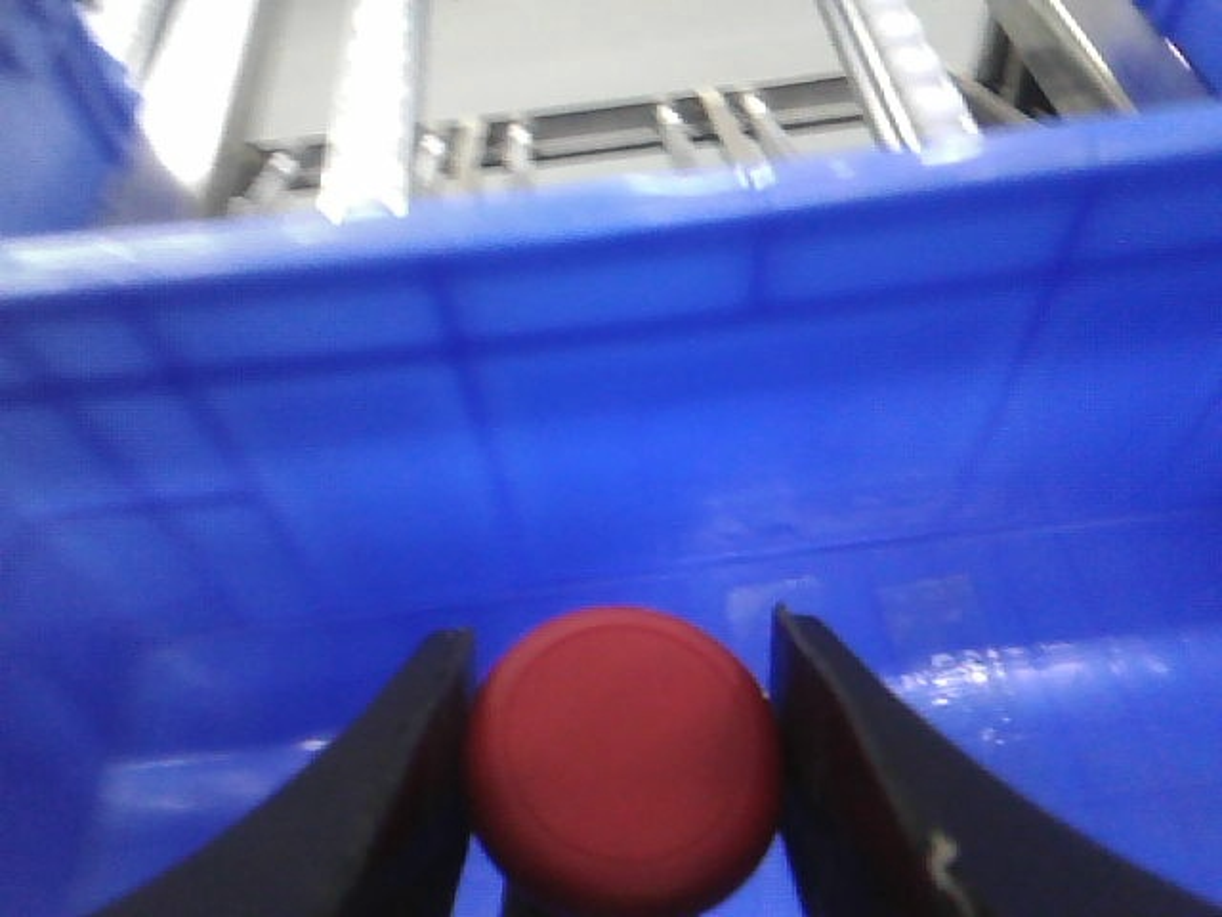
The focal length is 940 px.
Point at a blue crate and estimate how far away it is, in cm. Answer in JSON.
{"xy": [898, 396], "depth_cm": 25.3}
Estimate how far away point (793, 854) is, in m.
0.107
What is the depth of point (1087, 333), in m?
0.241
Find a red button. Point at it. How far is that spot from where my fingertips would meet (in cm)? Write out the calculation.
Where the fingertips would meet: at (629, 695), depth ≈ 11.7 cm
Red button: at (625, 753), depth ≈ 9.8 cm
Ahead = object depth − fingertip depth = 9.8 − 11.7 = -1.9 cm
Right of the fingertips ≈ -0.1 cm
Down from the fingertips ≈ 0.1 cm
Distance = √(ahead² + right² + down²) = √((-1.9)² + (-0.1)² + 0.1²) = 1.9 cm
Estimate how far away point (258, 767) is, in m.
0.293
